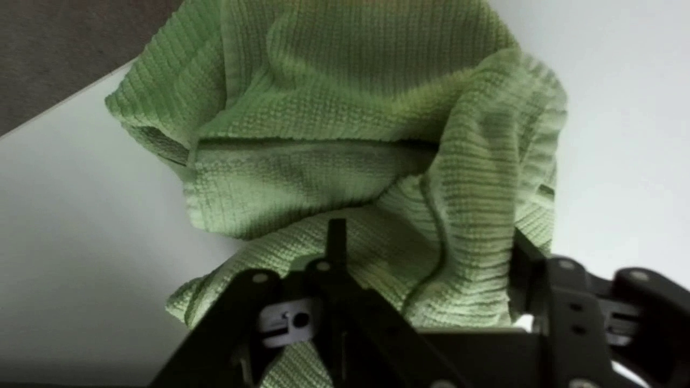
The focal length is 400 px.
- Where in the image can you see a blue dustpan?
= Blue dustpan not found
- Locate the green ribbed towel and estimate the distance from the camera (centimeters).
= (x=329, y=178), 16.6 cm
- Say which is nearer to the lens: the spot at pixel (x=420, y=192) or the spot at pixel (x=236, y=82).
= spot at pixel (x=420, y=192)
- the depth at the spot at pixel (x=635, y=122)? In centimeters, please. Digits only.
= 19.0
